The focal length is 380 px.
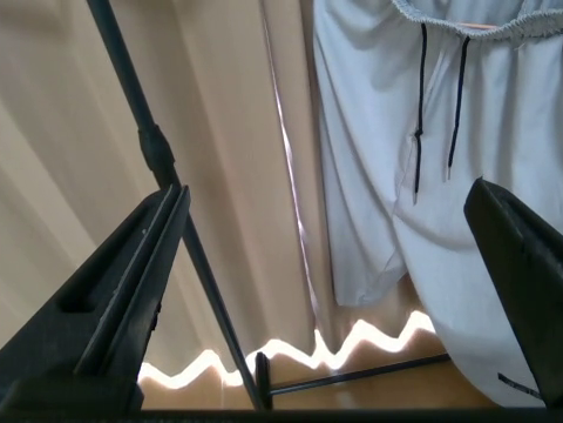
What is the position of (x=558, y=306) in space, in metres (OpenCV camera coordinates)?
(0.079, 0.027, 0.103)

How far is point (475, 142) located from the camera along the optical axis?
422mm

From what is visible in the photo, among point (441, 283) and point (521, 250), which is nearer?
point (521, 250)

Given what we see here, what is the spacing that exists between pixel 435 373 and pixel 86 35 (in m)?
1.010

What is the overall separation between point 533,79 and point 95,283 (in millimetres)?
396

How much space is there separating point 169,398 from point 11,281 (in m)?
0.501

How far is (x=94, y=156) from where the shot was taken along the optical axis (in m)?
0.615

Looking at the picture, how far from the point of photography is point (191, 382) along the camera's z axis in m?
1.044

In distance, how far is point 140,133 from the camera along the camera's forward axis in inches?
15.47

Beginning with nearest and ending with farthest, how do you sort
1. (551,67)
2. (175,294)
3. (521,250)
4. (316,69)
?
(521,250) < (551,67) < (316,69) < (175,294)

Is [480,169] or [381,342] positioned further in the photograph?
[381,342]

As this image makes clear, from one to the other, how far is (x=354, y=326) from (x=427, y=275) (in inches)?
17.09

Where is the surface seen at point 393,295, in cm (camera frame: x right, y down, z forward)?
(26.8, 20.0, 89.3)

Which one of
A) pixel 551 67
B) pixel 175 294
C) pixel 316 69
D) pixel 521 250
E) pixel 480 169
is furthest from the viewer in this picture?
pixel 175 294

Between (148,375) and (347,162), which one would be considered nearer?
(347,162)

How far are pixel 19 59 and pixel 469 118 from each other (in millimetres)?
561

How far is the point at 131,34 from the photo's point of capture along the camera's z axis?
0.479 m

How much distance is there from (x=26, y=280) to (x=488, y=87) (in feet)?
2.870

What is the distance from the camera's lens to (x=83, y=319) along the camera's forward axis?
98 mm

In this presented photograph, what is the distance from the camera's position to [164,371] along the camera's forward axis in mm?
1063

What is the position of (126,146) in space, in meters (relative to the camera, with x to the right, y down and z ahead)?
(-0.248, -0.105, 0.615)

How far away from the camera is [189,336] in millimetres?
1008

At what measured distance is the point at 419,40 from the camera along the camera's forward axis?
421 mm
